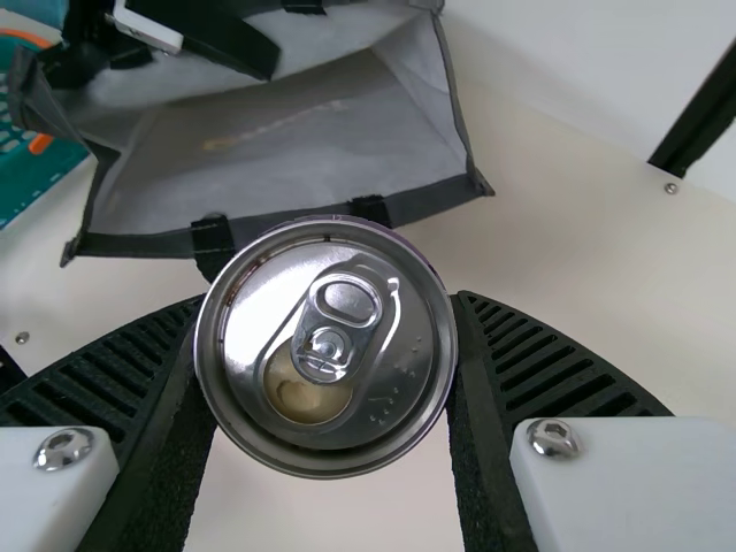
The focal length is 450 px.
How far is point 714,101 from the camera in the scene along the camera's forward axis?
1.330 feet

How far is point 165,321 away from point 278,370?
30mm

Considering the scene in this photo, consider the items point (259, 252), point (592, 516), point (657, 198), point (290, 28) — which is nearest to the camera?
point (592, 516)

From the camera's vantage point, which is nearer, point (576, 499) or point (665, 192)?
point (576, 499)

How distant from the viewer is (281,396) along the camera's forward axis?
93 mm

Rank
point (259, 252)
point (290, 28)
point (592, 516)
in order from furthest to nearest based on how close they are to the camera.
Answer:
1. point (290, 28)
2. point (259, 252)
3. point (592, 516)

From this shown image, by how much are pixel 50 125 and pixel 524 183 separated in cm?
43.6

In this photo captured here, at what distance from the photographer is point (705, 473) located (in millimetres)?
58

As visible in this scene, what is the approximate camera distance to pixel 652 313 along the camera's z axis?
17.03 inches

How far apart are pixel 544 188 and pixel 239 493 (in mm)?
438

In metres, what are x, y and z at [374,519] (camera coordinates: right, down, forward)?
(0.005, 0.208, 0.383)

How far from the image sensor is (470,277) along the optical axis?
0.465 meters

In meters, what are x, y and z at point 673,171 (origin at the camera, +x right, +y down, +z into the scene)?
(0.332, -0.113, 0.488)

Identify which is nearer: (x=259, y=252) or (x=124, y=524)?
(x=124, y=524)

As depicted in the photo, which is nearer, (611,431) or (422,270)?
(611,431)

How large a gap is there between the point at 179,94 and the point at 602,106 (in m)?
0.425

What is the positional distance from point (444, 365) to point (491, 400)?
16mm

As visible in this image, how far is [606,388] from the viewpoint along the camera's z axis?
7.8 cm

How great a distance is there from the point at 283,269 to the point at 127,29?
229 millimetres

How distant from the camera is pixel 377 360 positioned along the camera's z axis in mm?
94

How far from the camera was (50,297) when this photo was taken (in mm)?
502

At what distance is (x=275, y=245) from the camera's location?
0.095 m

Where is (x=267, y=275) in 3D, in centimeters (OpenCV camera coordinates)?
(-2.1, 0.0, 9.5)
